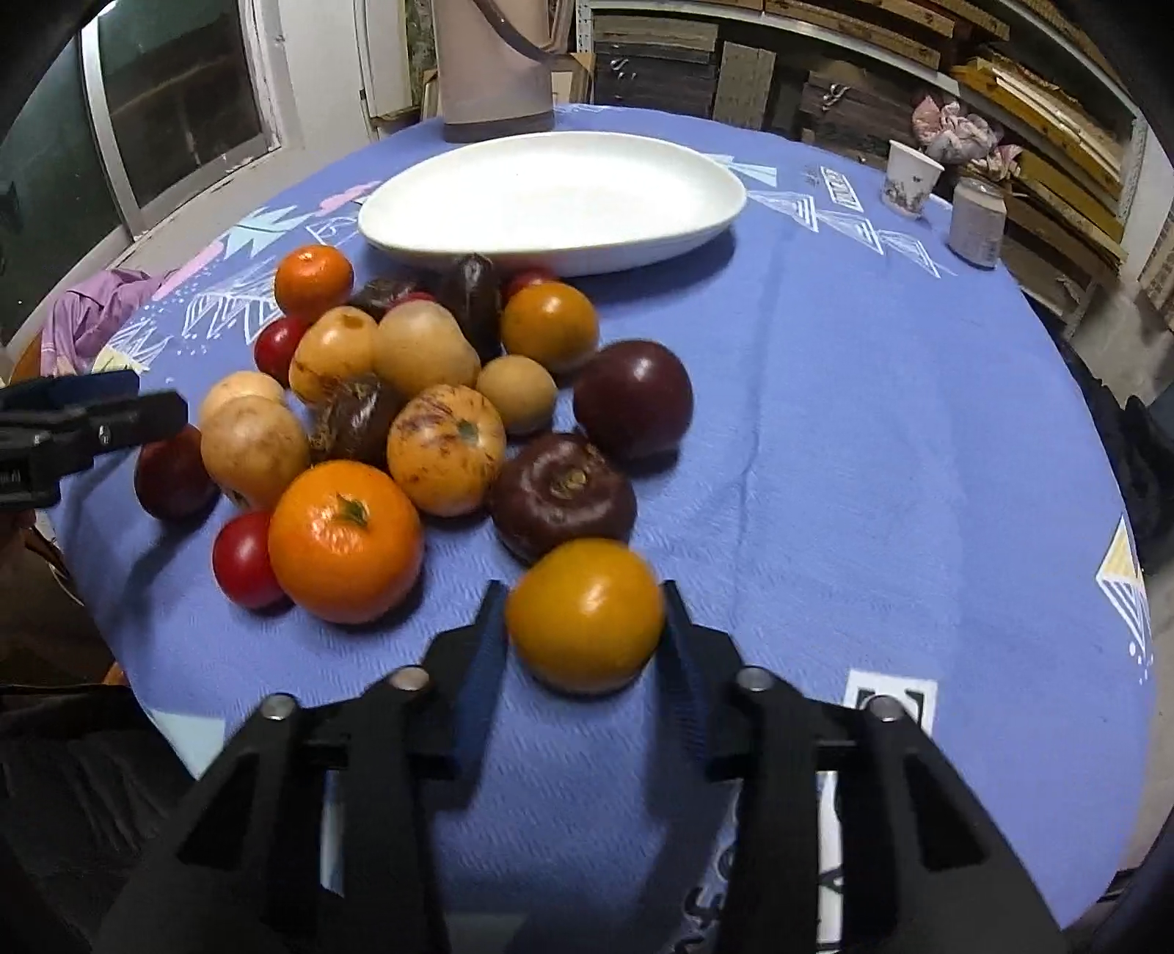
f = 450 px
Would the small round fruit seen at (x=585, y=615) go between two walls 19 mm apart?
No
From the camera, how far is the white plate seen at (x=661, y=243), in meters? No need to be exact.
Roughly 0.19 m
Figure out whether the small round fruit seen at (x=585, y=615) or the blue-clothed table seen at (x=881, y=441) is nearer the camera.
The small round fruit
